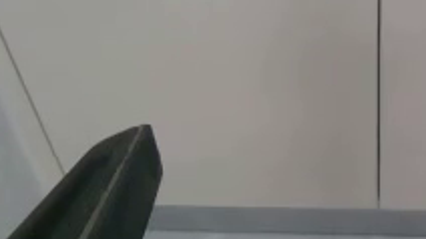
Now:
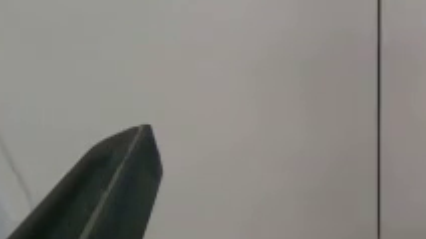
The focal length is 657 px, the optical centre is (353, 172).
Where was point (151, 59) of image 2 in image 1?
[170, 15]
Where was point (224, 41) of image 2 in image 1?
out of view
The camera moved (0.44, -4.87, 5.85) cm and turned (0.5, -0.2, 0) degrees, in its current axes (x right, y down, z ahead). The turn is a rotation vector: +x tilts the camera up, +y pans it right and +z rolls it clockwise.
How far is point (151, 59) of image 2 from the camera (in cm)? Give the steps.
Same point in image 1: (170, 15)
Lens distortion: small
Without the rotation = (170, 15) rotated by (-0.5, 0.2, 0) degrees = (173, 21)
Disparity in y = 21 - 59 = -38 px
Pixels from centre = 21 - 172 = -151 px
Depth = (focal length * move down - pixels from centre * move ahead) / disparity = (657 * (-4.87) - (-151) * 5.85) / (-38) = (-3199.59 - (-883.35)) / (-38) = -2316.24 / (-38) = 61.0 cm
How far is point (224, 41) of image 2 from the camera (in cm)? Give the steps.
Same point in image 1: out of view, so can't triangulate
Estimated depth ≈ 60.5 cm
